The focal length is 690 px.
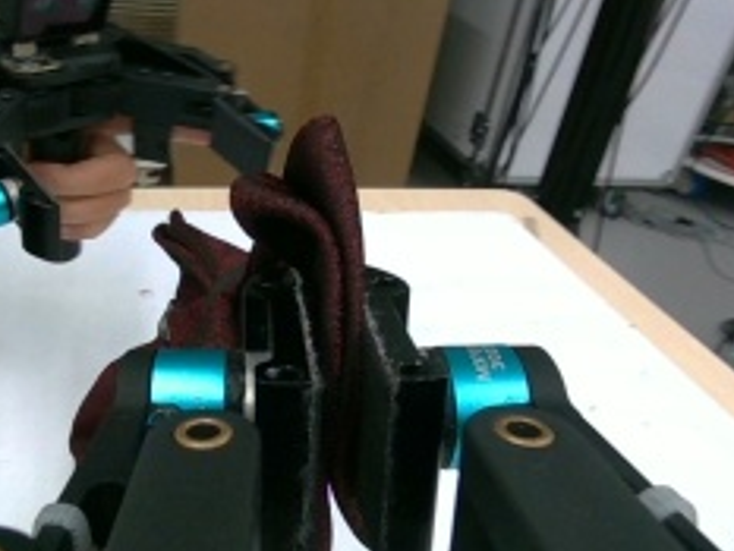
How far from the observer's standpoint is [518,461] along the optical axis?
0.068 m

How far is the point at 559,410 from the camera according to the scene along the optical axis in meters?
0.084

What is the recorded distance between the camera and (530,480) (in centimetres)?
6.5

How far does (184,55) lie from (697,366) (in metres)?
0.452

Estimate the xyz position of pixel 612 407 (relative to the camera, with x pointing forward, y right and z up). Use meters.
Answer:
(0.464, 0.153, -0.085)

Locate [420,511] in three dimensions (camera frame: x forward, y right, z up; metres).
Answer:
(0.088, 0.006, -0.030)

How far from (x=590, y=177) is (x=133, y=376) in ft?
5.007

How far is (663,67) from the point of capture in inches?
94.33

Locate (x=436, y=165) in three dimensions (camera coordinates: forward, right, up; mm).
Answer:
(2584, 237, 399)

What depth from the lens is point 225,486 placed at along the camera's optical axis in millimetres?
60

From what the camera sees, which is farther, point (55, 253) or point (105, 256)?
point (105, 256)

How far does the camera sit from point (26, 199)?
0.207m

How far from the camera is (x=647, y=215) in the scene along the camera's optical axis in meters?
2.635

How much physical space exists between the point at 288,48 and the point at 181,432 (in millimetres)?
1963

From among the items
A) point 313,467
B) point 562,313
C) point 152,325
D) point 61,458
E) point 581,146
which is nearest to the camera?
point 313,467

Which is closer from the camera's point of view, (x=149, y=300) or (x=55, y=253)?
(x=55, y=253)

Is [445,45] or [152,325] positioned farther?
[445,45]

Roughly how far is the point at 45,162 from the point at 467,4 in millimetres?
2336

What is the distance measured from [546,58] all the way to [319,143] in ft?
5.047

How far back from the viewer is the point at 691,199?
2846 millimetres

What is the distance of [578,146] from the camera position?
1.477 m

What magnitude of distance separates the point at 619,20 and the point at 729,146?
1758 mm

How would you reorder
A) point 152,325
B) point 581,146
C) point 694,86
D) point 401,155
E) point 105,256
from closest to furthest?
point 152,325 → point 105,256 → point 581,146 → point 401,155 → point 694,86
